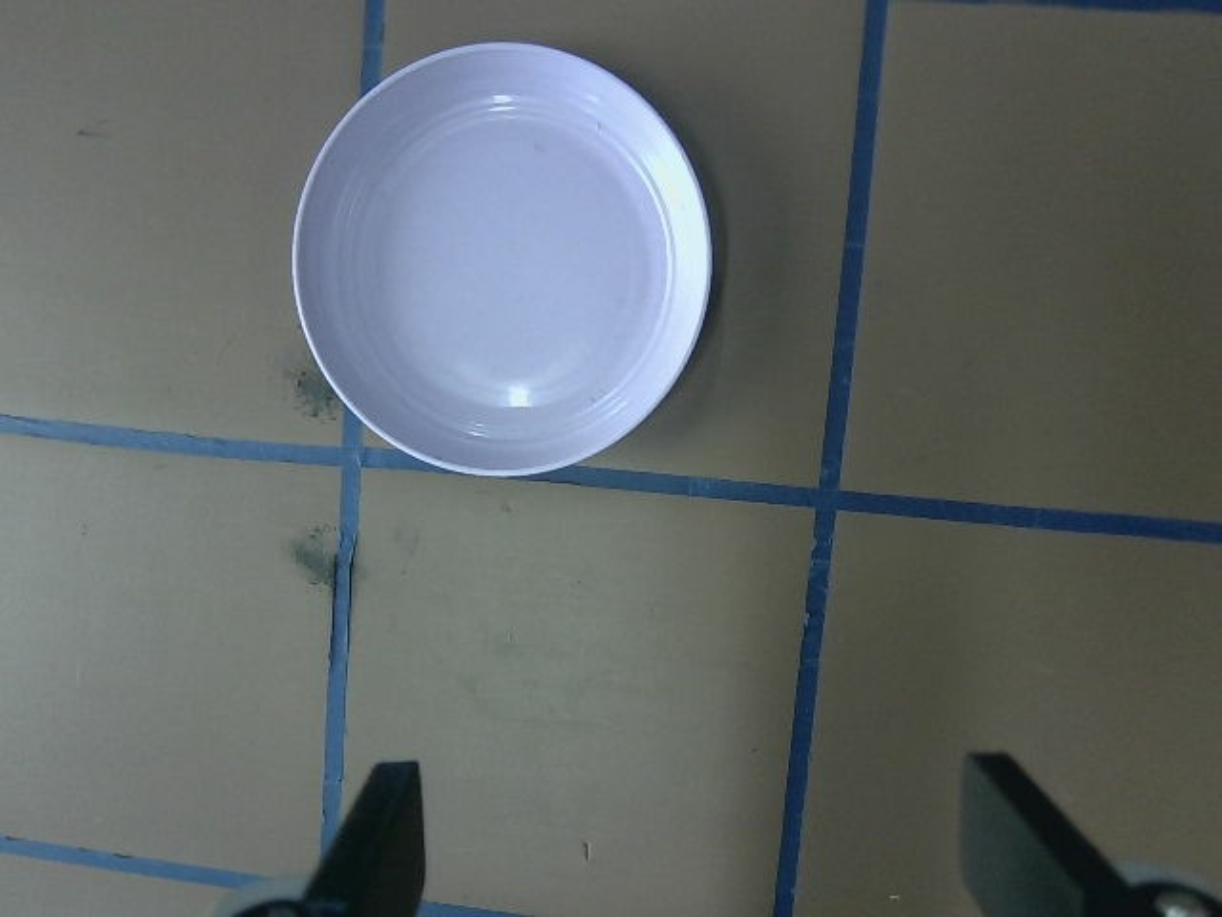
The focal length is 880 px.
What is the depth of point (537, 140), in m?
0.423
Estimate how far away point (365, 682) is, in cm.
45.9
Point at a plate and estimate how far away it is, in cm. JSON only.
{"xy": [503, 258], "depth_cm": 43.1}
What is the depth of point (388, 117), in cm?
41.5
